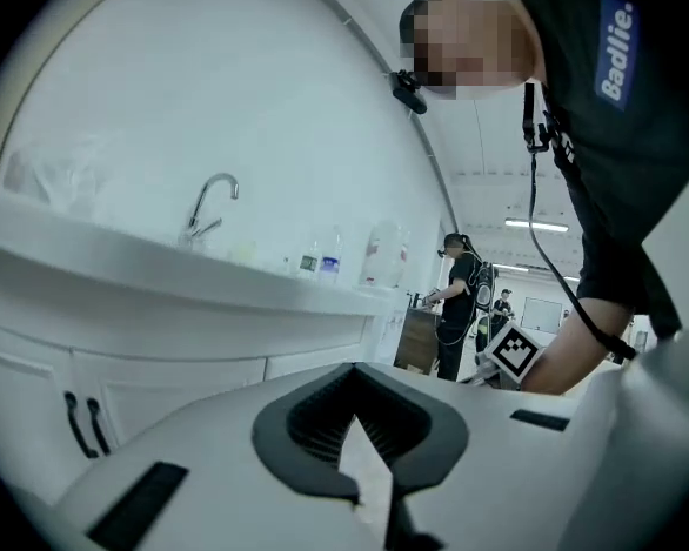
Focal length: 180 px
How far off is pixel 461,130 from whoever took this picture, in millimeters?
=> Somewhere near 1601 millimeters.
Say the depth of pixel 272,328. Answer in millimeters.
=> Looks like 287 millimeters.
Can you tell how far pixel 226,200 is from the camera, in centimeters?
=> Close to 59 centimeters.
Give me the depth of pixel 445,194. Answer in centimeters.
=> It's 272 centimeters away.
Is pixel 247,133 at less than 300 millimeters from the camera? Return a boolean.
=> False
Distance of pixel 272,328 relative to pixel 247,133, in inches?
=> I get 31 inches.
